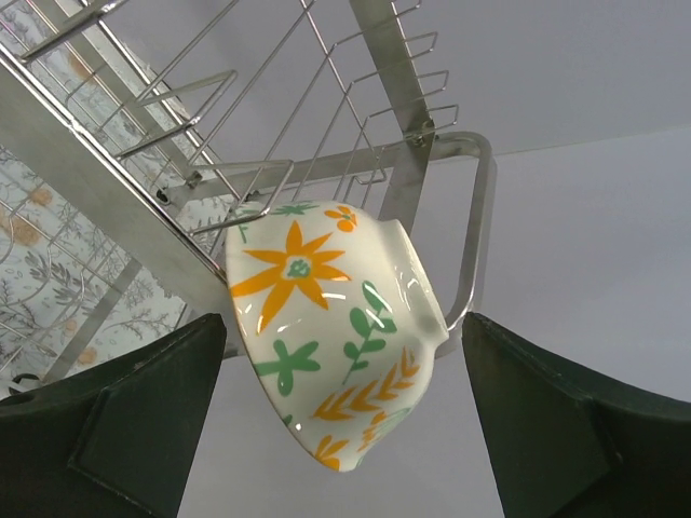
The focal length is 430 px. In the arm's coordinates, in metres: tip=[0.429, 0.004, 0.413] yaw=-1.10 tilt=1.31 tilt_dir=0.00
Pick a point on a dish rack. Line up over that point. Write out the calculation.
Dish rack: pixel (119, 194)
Going straight down, the gripper lands at: (342, 318)
Error right in the picture ≈ -0.065 m
Error up in the picture ≈ 0.032 m
Picture right, in the arm's axes = (cos(yaw), sin(yaw)) = (cos(-1.10), sin(-1.10)) = (0.454, -0.891)
Picture up, in the arm's axes = (-sin(yaw), cos(yaw)) = (0.891, 0.454)
Move = error right × picture right + error up × picture up = -0.065 × (0.454, -0.891) + 0.032 × (0.891, 0.454) = (-0.001, 0.072) m
Target = tip + move = (0.429, 0.004) + (-0.001, 0.072) = (0.428, 0.076) m
Length of the move = √((-0.001)² + 0.072²) = 0.072 m
Lined up to begin with (within 0.02 m)? 0.072 ≥ 0.02, so no
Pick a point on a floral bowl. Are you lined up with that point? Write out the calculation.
Floral bowl: pixel (341, 324)
Going straight down, the gripper lands at: (342, 318)
Error right in the picture ≈ -0.013 m
Error up in the picture ≈ -0.003 m
Picture right, in the arm's axes = (cos(yaw), sin(yaw)) = (cos(-1.10), sin(-1.10)) = (0.454, -0.891)
Picture up, in the arm's axes = (-sin(yaw), cos(yaw)) = (0.891, 0.454)
Move = error right × picture right + error up × picture up = -0.013 × (0.454, -0.891) + (-0.003) × (0.891, 0.454) = (-0.009, 0.010) m
Target = tip + move = (0.429, 0.004) + (-0.009, 0.010) = (0.420, 0.014) m
Length of the move = √((-0.009)² + 0.010²) = 0.013 m
Lined up (within 0.02 m)? 0.013 < 0.02, so yes
